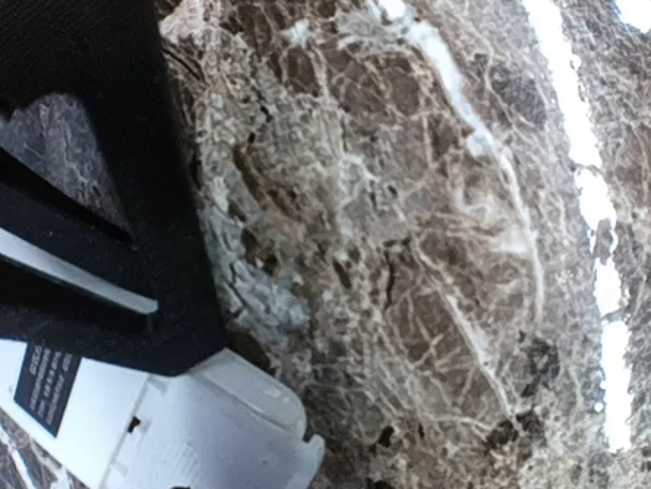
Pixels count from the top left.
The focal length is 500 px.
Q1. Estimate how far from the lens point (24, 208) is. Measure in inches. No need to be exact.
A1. 4 inches

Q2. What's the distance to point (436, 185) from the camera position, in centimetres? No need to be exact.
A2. 10 centimetres

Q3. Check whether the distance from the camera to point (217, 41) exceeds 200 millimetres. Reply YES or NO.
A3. NO

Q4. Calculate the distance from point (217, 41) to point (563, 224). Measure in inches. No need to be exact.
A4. 3 inches

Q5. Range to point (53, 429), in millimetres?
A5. 108 millimetres

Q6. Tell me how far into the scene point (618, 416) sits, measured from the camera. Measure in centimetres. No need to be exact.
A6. 10 centimetres

